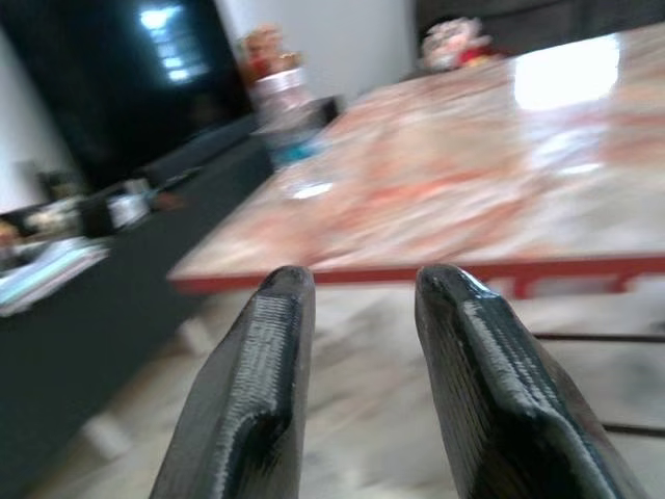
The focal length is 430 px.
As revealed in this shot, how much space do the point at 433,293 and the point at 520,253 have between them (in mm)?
242

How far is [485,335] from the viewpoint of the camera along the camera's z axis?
2.53 inches

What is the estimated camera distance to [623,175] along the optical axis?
14.00 inches

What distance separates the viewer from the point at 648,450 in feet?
2.606

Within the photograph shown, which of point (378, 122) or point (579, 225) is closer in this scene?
point (579, 225)

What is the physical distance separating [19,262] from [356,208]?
0.816 metres

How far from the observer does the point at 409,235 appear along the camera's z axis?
358 millimetres

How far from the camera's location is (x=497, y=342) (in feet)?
0.207

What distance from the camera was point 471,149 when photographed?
500 mm

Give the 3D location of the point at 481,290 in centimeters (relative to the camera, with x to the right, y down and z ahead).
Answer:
(2.7, 0.9, 7.7)

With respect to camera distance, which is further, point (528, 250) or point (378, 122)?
point (378, 122)

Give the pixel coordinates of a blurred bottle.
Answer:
(286, 129)

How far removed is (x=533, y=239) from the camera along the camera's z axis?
0.306 metres

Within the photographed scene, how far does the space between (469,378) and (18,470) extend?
3.558 feet

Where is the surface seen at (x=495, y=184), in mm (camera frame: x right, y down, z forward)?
(153, -56, 402)

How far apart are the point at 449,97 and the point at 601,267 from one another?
0.582 meters

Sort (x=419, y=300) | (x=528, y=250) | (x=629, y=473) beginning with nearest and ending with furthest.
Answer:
(x=629, y=473)
(x=419, y=300)
(x=528, y=250)

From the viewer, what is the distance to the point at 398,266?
1.070ft
